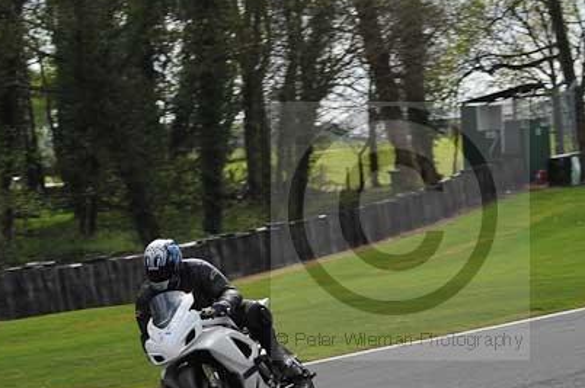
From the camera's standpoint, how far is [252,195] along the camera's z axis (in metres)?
42.6

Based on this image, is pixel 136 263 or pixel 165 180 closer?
pixel 136 263

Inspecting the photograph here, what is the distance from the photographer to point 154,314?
10.2m

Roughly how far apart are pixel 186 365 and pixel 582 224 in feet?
77.9

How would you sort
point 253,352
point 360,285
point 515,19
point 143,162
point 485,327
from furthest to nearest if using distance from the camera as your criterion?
point 515,19, point 143,162, point 360,285, point 485,327, point 253,352

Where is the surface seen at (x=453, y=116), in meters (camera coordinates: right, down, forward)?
(4.77, -2.30, 42.99)

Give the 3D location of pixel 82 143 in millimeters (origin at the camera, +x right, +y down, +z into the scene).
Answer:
(-5823, -1408, 40936)

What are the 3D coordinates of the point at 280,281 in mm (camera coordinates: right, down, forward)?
(-227, 1611, 26839)

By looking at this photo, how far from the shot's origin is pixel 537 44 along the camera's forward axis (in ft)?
195

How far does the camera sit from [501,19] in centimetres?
5058

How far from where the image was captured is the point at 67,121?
40.8 m

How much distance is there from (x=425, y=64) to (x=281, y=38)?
447 cm

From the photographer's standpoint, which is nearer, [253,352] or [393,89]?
[253,352]

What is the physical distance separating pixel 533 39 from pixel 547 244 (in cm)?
3090

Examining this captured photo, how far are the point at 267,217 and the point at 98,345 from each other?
22.1 meters

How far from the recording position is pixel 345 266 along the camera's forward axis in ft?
93.3

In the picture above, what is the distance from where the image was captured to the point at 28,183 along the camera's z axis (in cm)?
4305

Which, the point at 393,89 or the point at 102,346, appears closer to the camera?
the point at 102,346

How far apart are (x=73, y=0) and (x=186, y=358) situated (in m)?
29.7

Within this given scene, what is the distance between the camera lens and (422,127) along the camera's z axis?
41.4 metres

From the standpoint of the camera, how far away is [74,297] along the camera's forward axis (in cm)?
2537

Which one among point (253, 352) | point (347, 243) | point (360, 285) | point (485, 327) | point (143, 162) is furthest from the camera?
point (143, 162)

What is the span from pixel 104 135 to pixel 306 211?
670 centimetres
